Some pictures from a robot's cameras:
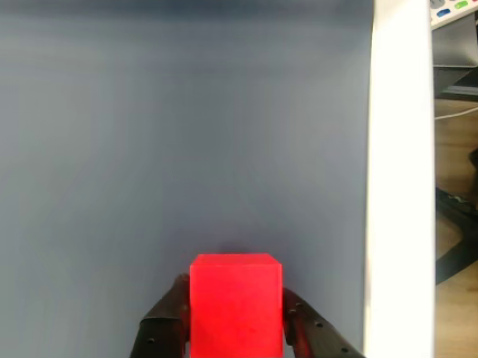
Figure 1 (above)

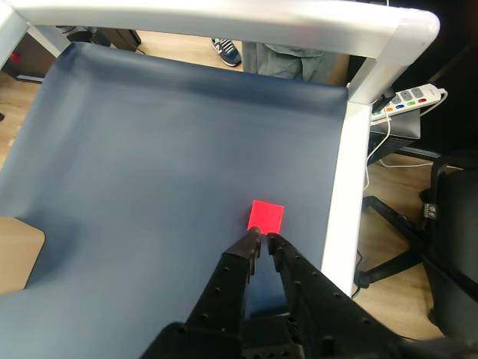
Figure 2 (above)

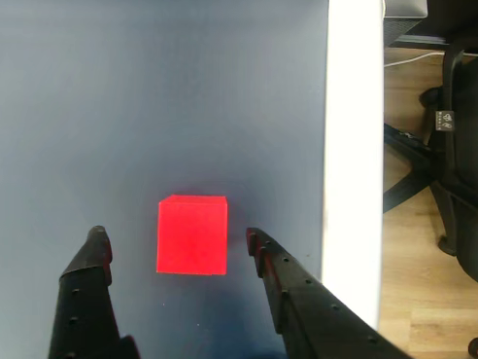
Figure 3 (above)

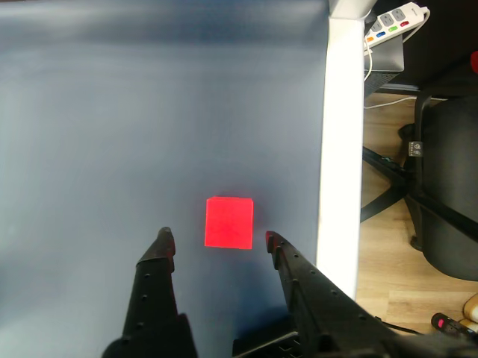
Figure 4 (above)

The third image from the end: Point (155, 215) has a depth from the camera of 0.19 m.
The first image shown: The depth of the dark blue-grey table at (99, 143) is 0.17 m.
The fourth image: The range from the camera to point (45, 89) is 0.19 m.
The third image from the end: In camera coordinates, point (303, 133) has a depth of 0.21 m.
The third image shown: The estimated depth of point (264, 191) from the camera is 0.17 m.
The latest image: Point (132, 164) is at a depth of 0.19 m.
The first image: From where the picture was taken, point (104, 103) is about 0.17 m away.
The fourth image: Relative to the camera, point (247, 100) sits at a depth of 0.18 m.
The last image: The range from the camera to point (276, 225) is 0.18 m.
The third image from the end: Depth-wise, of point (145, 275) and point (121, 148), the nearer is point (145, 275).
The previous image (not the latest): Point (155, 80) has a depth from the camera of 0.15 m.
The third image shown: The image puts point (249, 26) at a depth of 0.16 m.
